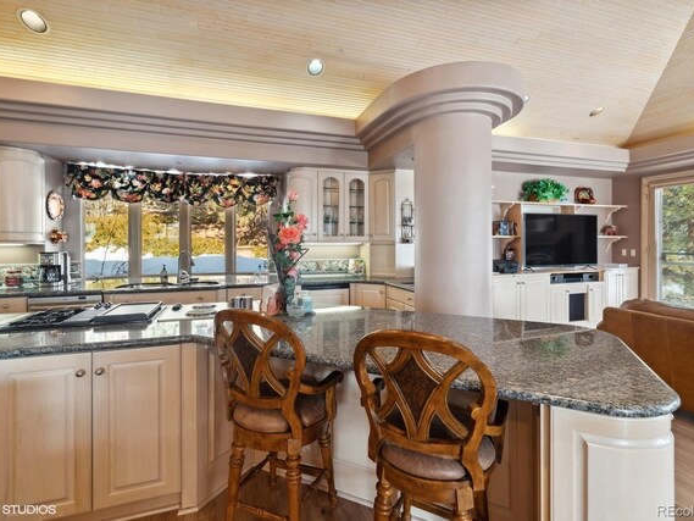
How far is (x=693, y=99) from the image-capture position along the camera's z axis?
15.7ft

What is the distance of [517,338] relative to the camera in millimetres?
1669

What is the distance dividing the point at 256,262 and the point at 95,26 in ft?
10.6

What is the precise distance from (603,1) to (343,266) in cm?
406

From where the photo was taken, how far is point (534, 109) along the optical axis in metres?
4.87

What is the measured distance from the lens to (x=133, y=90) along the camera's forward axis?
3.82 meters

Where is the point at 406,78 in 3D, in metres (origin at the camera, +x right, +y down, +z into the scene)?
(0.53, -1.60, 3.20)

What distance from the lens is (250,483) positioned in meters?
2.09

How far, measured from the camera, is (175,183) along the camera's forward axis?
475cm

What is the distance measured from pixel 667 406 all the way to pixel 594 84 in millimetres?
5004

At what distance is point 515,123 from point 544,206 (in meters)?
1.47

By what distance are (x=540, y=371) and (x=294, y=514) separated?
1109mm

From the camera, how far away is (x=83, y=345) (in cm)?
163

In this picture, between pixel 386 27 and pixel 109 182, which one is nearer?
pixel 386 27

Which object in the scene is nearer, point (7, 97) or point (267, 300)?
point (267, 300)

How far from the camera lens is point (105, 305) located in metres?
2.49

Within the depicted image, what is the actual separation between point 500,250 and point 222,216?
428 cm

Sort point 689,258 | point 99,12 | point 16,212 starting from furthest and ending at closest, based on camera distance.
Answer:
point 689,258 → point 16,212 → point 99,12

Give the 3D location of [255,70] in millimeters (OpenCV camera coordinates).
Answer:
(-961, -1997, 3799)

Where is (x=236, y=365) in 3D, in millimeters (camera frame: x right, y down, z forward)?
(-458, 432, 1492)

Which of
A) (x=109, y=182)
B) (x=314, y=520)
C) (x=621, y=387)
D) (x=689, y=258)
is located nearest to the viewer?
(x=621, y=387)

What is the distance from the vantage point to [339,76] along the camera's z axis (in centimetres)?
397

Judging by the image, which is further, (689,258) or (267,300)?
(689,258)
